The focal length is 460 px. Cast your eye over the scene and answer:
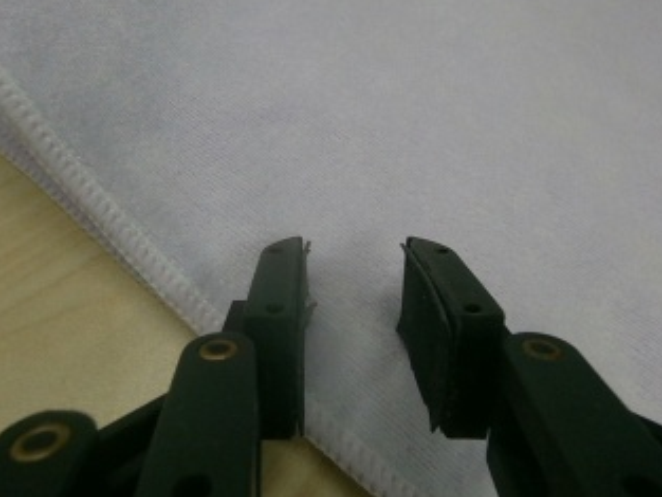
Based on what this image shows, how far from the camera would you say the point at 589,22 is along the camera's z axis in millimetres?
227

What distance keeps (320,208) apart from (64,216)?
0.066 meters

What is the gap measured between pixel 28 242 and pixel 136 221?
0.035m

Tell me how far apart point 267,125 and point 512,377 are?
0.101m

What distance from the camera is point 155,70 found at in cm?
13.1

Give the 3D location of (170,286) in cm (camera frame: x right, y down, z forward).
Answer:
(-3.3, 0.8, 9.3)

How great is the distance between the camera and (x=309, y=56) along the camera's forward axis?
0.164m

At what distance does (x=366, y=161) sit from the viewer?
14.5 centimetres

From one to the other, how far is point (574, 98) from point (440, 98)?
6.7cm

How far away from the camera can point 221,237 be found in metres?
0.109

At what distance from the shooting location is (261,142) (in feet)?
0.437

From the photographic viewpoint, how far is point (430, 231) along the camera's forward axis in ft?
0.446

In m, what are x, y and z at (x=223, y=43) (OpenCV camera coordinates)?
(-0.036, -0.069, 0.151)

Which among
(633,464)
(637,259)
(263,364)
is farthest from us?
(637,259)

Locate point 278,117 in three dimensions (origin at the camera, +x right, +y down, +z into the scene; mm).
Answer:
(-17, -41, 142)

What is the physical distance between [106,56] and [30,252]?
0.058 meters

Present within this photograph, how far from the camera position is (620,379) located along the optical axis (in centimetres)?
12.6

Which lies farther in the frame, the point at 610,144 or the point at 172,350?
the point at 610,144

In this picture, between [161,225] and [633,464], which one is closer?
[633,464]

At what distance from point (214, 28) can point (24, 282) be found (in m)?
0.101

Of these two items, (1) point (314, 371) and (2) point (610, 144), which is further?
(2) point (610, 144)

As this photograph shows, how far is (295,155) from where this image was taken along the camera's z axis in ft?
0.443

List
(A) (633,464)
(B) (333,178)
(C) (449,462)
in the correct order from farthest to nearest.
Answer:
(B) (333,178), (C) (449,462), (A) (633,464)
